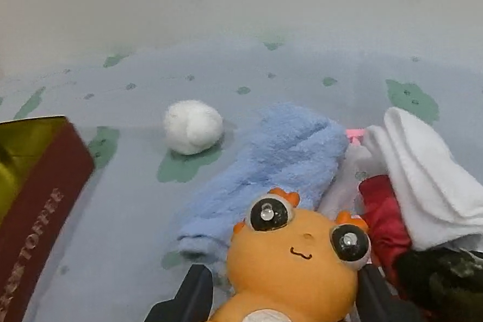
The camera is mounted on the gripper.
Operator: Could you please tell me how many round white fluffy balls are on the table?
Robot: Just one.
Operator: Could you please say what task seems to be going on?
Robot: The gripper seems to be grasping or handling an orange toy with big eyes.
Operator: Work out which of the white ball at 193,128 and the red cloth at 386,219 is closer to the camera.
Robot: Pretty sure it's the red cloth.
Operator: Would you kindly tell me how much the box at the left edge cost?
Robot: Sorry, the photo can't show its price.
